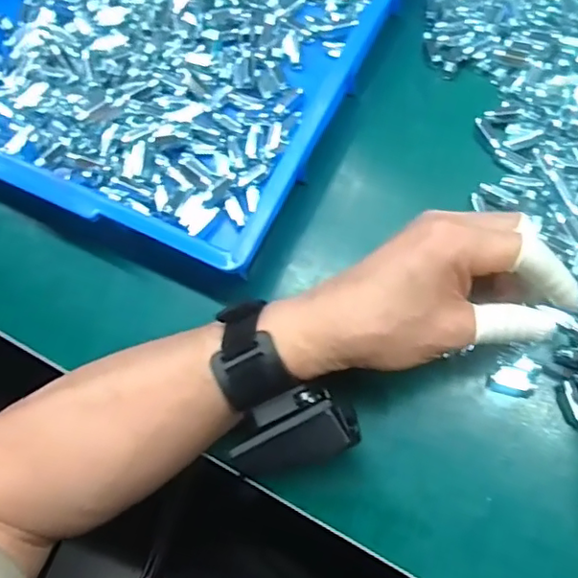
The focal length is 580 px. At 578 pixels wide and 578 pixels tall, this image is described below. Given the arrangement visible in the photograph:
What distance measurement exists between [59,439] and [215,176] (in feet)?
0.626

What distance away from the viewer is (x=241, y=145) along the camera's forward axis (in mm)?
420

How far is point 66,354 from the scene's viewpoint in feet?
1.351

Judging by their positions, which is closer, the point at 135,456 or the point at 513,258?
the point at 513,258

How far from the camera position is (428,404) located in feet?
1.186

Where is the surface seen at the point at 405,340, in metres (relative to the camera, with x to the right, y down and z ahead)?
(0.061, 0.027, 0.295)

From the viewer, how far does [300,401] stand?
0.323 m

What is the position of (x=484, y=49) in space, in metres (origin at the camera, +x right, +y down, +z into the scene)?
(0.147, -0.179, 0.414)

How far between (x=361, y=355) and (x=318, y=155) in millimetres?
176

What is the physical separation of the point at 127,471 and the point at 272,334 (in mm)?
107

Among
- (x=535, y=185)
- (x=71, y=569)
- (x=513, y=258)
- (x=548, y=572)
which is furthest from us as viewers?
(x=71, y=569)

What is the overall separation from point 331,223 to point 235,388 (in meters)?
0.153

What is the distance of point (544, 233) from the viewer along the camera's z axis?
0.366 m

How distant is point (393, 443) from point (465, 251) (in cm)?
14.0

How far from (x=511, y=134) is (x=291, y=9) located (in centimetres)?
20.2

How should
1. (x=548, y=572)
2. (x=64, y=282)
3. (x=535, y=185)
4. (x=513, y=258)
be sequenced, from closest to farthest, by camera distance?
(x=513, y=258) → (x=548, y=572) → (x=535, y=185) → (x=64, y=282)

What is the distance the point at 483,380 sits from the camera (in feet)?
1.174

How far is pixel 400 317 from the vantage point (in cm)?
29.0

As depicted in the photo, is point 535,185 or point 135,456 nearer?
point 135,456

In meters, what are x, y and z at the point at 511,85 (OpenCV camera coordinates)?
(0.165, -0.150, 0.406)

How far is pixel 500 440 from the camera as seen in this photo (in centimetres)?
34.7

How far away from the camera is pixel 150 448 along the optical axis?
1.057 feet

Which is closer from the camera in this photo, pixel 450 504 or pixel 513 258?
pixel 513 258
